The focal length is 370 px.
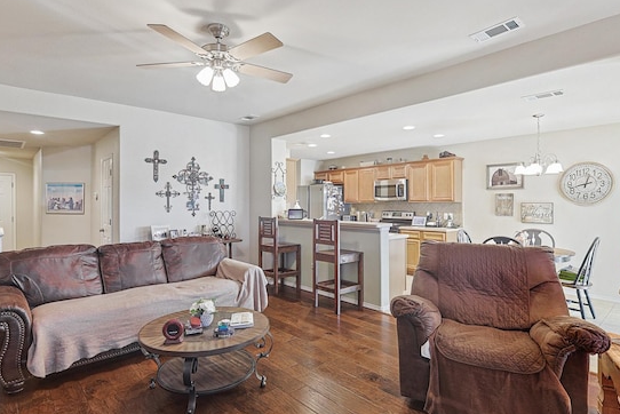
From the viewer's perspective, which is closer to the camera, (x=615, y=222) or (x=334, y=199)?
(x=615, y=222)

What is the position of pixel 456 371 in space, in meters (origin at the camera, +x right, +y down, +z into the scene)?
(0.83, 0.93, 2.11)

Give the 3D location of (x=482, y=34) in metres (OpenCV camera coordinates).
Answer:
(1.30, -1.30, 2.80)

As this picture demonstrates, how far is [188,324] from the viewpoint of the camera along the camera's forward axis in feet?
8.21

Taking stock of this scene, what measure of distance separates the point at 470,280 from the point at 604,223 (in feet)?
13.2

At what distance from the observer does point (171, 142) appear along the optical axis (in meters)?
5.09

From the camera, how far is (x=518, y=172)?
491 centimetres

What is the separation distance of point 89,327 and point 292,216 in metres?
3.16

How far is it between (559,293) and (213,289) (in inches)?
111

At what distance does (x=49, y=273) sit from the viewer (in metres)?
3.14

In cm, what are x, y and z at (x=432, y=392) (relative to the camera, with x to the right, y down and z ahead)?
(72, 109, 217)

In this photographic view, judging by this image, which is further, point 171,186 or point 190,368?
point 171,186

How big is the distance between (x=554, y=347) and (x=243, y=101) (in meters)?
3.91

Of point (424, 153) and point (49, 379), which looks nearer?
point (49, 379)

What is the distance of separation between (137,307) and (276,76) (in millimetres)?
2210

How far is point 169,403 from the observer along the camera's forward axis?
2.38 m

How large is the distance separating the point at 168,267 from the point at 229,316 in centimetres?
149

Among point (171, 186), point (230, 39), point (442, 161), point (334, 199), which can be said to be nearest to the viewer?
point (230, 39)

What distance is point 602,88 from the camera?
138 inches

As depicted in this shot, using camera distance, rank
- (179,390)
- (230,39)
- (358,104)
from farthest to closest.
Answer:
(358,104) > (230,39) > (179,390)

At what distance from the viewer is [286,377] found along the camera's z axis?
2.72 metres

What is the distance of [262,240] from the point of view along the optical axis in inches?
210

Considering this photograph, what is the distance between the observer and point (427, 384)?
2.28m
